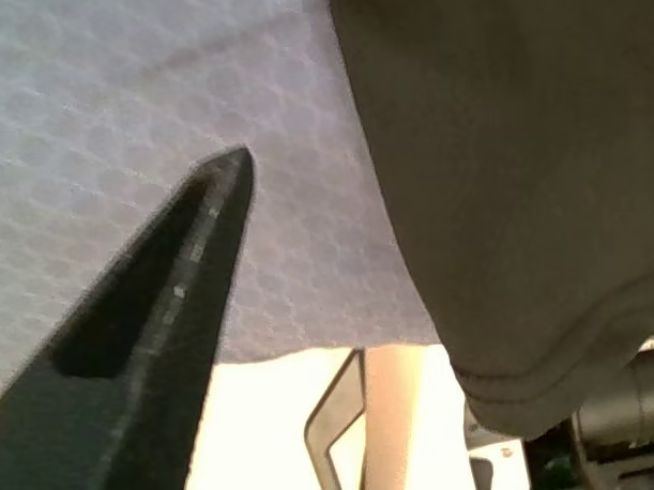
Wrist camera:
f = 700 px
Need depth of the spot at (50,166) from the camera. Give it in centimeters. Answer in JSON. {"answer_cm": 14.6}
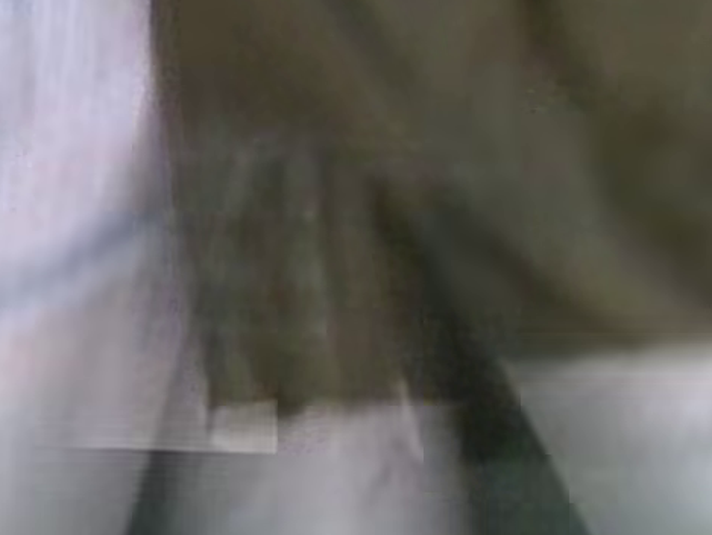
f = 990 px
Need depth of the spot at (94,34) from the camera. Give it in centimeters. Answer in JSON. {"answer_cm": 25.5}
